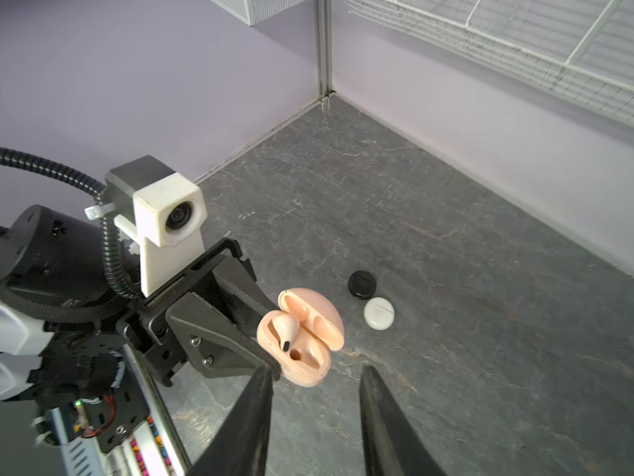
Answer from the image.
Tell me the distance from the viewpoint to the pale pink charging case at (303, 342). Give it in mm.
162
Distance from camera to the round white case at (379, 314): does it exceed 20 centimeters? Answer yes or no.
Yes
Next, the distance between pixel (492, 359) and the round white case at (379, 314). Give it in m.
0.181
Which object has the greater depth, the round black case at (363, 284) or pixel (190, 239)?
round black case at (363, 284)
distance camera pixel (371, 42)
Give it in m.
0.621
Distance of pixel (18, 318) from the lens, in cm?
20.8
